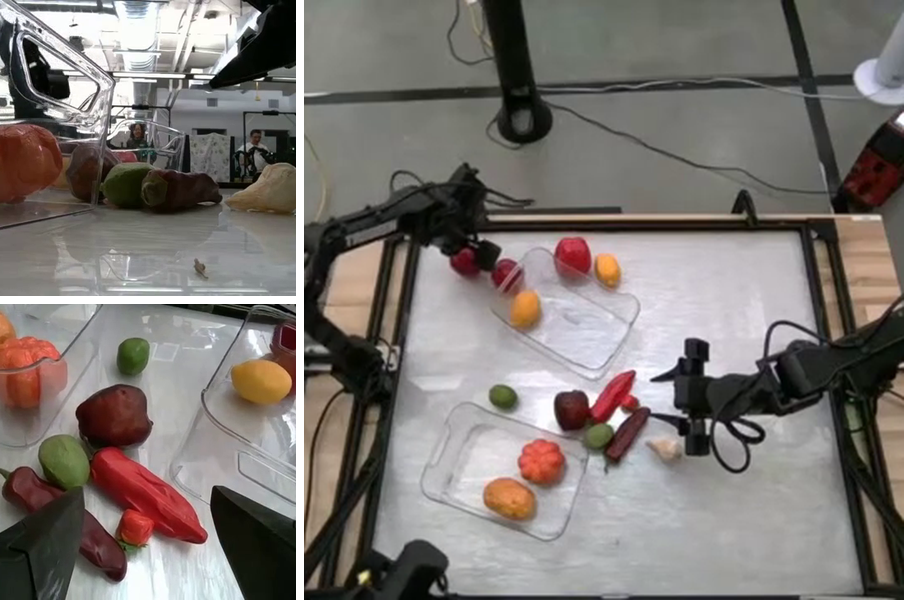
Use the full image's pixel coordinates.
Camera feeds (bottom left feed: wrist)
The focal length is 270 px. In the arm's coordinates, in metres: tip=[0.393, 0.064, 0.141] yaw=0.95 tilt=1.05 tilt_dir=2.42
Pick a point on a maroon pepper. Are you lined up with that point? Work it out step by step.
Maroon pepper: at (99, 545)
Spot straight below the gripper: (106, 582)
Gap right in the image ~ -0.010 m
Gap up in the image ~ 0.020 m
Image right, in the arm's axes = (cos(yaw), sin(yaw)) = (cos(0.95), sin(0.95)) = (0.582, 0.813)
Image up, in the arm's axes = (-sin(yaw), cos(yaw)) = (-0.813, 0.582)
Move = gap right * image right + gap up * image up = -0.010 * (0.582, 0.813) + 0.020 * (-0.813, 0.582) = (-0.022, 0.004) m
Target = tip + move = (0.393, 0.064) + (-0.022, 0.004) = (0.371, 0.068) m
Distance to move = sqrt((-0.022)**2 + 0.004**2) = 0.022 m
Lined up (within 0.02 m)? 0.022 >= 0.02, so no
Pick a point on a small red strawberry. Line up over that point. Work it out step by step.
Small red strawberry: at (135, 527)
Spot straight below the gripper: (106, 582)
Gap right in the image ~ 0.019 m
Gap up in the image ~ 0.037 m
Image right, in the arm's axes = (cos(yaw), sin(yaw)) = (cos(0.95), sin(0.95)) = (0.582, 0.813)
Image up, in the arm's axes = (-sin(yaw), cos(yaw)) = (-0.813, 0.582)
Move = gap right * image right + gap up * image up = 0.019 * (0.582, 0.813) + 0.037 * (-0.813, 0.582) = (-0.019, 0.037) m
Target = tip + move = (0.393, 0.064) + (-0.019, 0.037) = (0.374, 0.101) m
Distance to move = sqrt((-0.019)**2 + 0.037**2) = 0.042 m
Lined up before moving (within 0.02 m)? 0.042 >= 0.02, so no
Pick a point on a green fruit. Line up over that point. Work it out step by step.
Green fruit: at (64, 460)
Spot straight below the gripper: (106, 582)
Gap right in the image ~ -0.046 m
Gap up in the image ~ 0.085 m
Image right, in the arm's axes = (cos(yaw), sin(yaw)) = (cos(0.95), sin(0.95)) = (0.582, 0.813)
Image up, in the arm's axes = (-sin(yaw), cos(yaw)) = (-0.813, 0.582)
Move = gap right * image right + gap up * image up = -0.046 * (0.582, 0.813) + 0.085 * (-0.813, 0.582) = (-0.096, 0.012) m
Target = tip + move = (0.393, 0.064) + (-0.096, 0.012) = (0.297, 0.076) m
Distance to move = sqrt((-0.096)**2 + 0.012**2) = 0.097 m
Lined up before moving (within 0.02 m)? 0.097 >= 0.02, so no
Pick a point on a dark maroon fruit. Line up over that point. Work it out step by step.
Dark maroon fruit: at (113, 415)
Spot straight below the gripper: (106, 582)
Gap right in the image ~ -0.006 m, after correcting for the viewing angle (in raw pixels, the point is right of the landing spot)
Gap up in the image ~ 0.129 m
Image right, in the arm's axes = (cos(yaw), sin(yaw)) = (cos(0.95), sin(0.95)) = (0.582, 0.813)
Image up, in the arm's axes = (-sin(yaw), cos(yaw)) = (-0.813, 0.582)
Move = gap right * image right + gap up * image up = -0.006 * (0.582, 0.813) + 0.129 * (-0.813, 0.582) = (-0.108, 0.070) m
Target = tip + move = (0.393, 0.064) + (-0.108, 0.070) = (0.285, 0.134) m
Distance to move = sqrt((-0.108)**2 + 0.070**2) = 0.129 m
Lined up before moving (within 0.02 m)? 0.129 >= 0.02, so no
